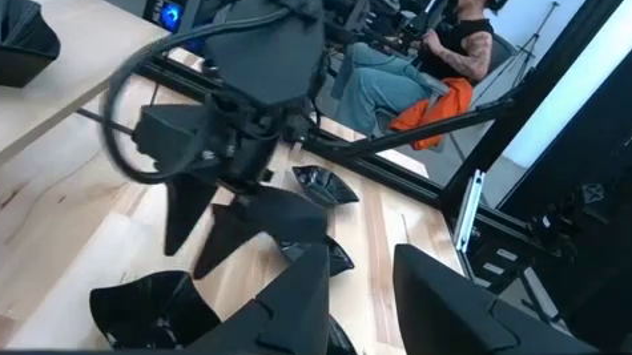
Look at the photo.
Input: distance from camera to the spot at pixel <318, 136> (inches)? Digits only.
Output: 30.4
Input: The spot at pixel <116, 32> to the spot at pixel <343, 108>, how far (inches)? Digits only.
Output: 80.0
Input: How far is the spot at pixel <417, 297> away from the spot at pixel <318, 136> (inches)? Digits only.
Output: 27.3
Input: How far does the spot at pixel <349, 290> sit from the spot at pixel <1, 314> (inches)? Digits only.
Output: 13.3
Input: Give me the depth of the spot at pixel <116, 32>. In inches, please. Digits only.
Output: 17.3
Input: Which is farther from the spot the photo was taken from, the spot at pixel <1, 314> or the spot at pixel <343, 108>?
Output: spot at pixel <343, 108>
Input: Please tell me the depth of the spot at pixel <349, 290> as seen from the camera. In inches, please. Digits only.
Output: 20.3
Input: Looking at this photo, would you say the spot at pixel <417, 297> is nearer to the camera than the spot at pixel <587, 287>? Answer yes or no.
Output: yes
